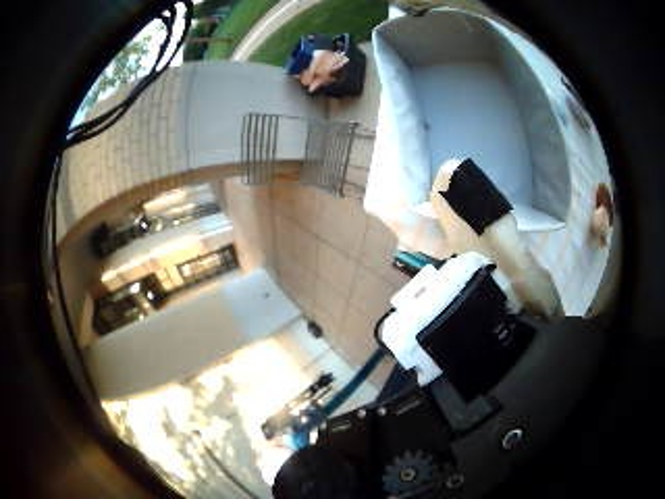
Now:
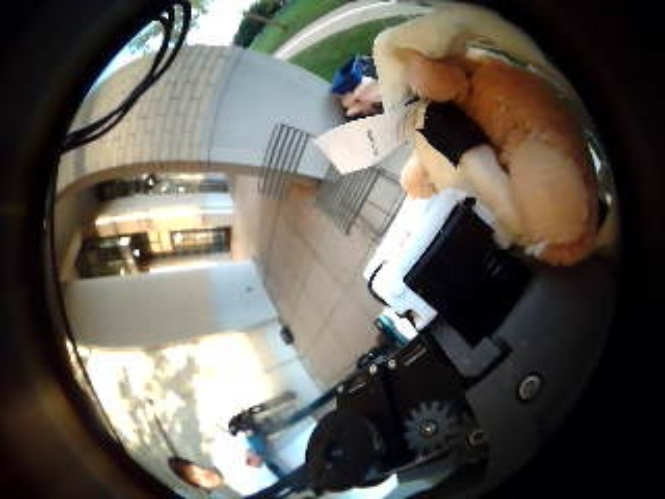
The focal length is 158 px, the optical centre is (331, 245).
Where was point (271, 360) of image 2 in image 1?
[306, 358]
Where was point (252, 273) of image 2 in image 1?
[265, 279]
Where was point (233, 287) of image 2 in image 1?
[251, 298]
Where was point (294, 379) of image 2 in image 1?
[331, 369]
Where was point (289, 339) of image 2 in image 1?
[318, 333]
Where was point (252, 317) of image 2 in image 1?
[276, 320]
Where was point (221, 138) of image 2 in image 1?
[196, 144]
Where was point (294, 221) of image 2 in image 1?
[290, 214]
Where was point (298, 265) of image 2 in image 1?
[306, 255]
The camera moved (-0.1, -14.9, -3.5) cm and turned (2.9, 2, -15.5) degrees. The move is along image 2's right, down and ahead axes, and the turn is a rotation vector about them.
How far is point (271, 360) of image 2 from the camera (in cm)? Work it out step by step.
In image 1: (306, 358)
Lens distortion: too large to triangulate
Estimated depth ≈ 236.8 cm
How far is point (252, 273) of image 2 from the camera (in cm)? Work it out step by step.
In image 1: (265, 279)
Lens distortion: small
With the camera's turn undone = (265, 279) rotated by (-2.9, -2, 15.5) degrees = (250, 268)
Parallax in y = 268 - 273 = -5 px, too small to triangulate
Estimated depth ≈ 389.5 cm
